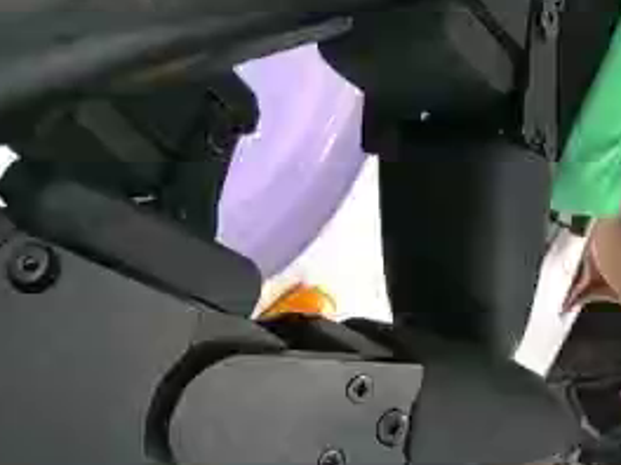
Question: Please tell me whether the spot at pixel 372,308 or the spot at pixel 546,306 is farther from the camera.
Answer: spot at pixel 546,306

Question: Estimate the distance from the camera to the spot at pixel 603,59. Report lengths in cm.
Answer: 88.8

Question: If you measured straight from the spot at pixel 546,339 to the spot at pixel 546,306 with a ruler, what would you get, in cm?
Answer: 19.0

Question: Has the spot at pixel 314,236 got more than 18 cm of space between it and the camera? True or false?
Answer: true

